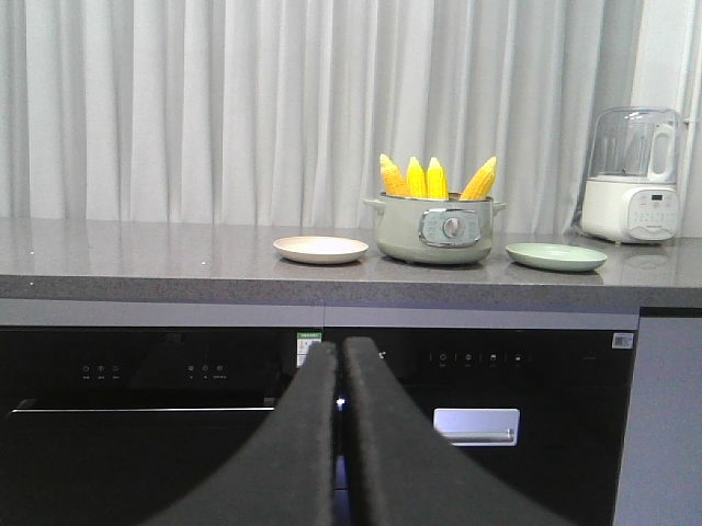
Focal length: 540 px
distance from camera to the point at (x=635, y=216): 1.41 m
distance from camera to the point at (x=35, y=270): 0.93 m
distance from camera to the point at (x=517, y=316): 0.99 m
